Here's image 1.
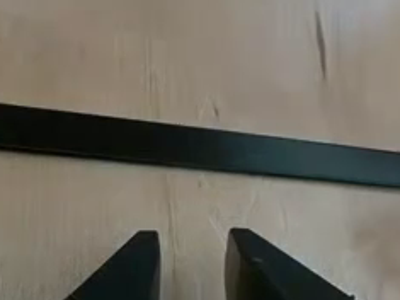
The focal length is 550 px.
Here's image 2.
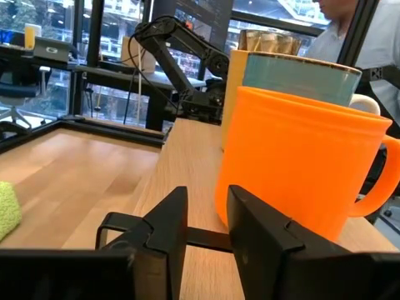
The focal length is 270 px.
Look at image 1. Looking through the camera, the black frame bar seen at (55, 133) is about 12.3 cm away.
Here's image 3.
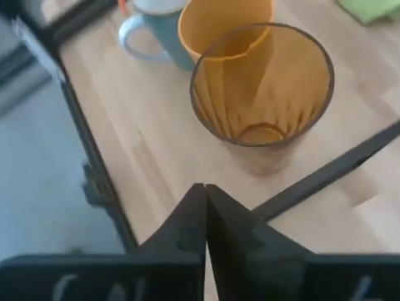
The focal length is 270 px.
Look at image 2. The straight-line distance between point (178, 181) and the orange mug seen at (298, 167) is 13.3 cm.
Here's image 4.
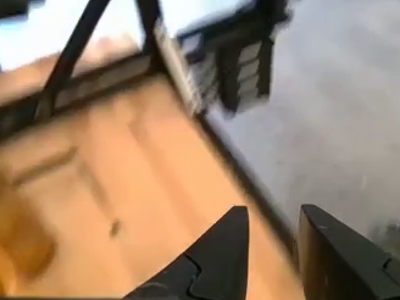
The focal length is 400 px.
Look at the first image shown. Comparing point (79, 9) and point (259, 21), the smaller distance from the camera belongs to point (79, 9).
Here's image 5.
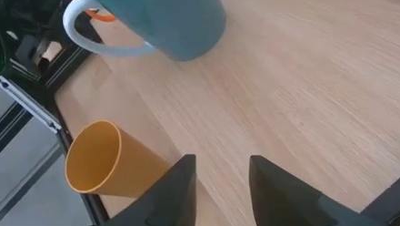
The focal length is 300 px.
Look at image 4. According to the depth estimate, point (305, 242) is 9.4 cm from the camera.
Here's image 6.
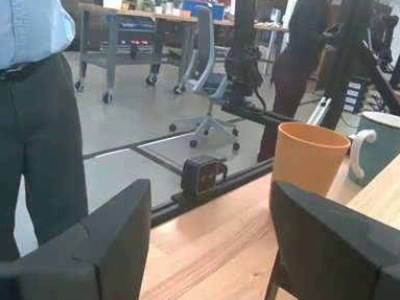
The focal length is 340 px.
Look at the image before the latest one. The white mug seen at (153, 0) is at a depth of 22.1 cm.
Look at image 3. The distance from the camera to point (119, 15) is 64.3 cm.
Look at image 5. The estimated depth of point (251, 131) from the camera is 23.2 cm.
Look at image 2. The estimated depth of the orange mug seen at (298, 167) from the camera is 15.5 cm.
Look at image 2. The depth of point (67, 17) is 311.1 cm.
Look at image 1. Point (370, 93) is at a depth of 17.1 cm.
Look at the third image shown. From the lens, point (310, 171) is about 44.1 cm away.
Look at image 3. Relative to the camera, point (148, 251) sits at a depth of 6.0 cm.
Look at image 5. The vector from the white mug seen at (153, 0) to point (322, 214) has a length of 19.9 cm.
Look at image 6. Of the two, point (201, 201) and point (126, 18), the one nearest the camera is point (201, 201).
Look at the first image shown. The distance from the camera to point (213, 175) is 13.5 cm.
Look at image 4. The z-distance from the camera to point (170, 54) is 65.6 cm.
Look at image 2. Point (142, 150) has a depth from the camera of 72.1 cm.
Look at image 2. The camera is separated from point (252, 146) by 16.7 cm.
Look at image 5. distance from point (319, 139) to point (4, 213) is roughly 225.5 cm
